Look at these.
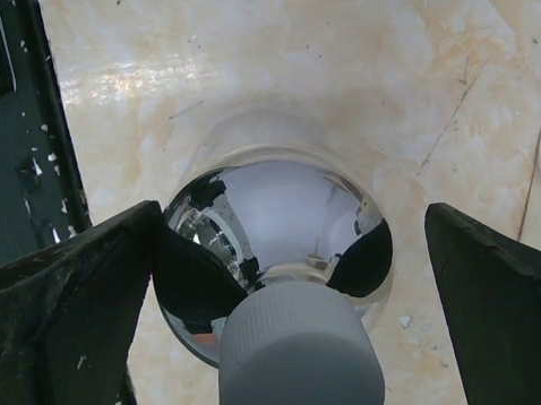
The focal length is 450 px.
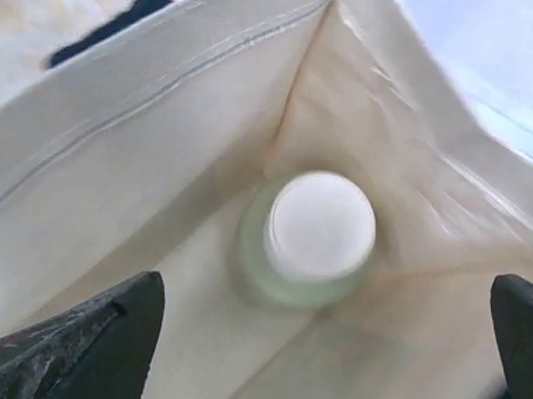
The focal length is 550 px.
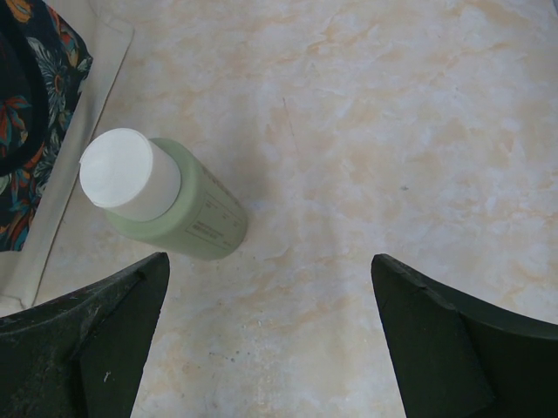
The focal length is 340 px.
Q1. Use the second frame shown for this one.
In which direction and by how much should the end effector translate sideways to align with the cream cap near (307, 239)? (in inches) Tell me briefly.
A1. For the cream cap near (307, 239): 0.4 inches left.

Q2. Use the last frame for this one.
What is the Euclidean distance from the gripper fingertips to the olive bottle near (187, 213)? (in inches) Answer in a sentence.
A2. The fingertips are 3.2 inches from the olive bottle near (187, 213).

